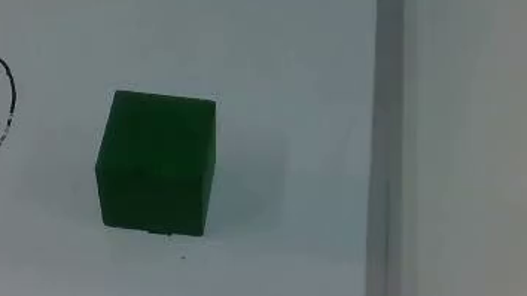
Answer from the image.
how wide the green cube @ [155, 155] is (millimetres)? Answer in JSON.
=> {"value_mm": 53}
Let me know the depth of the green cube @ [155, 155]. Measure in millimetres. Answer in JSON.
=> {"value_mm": 415}
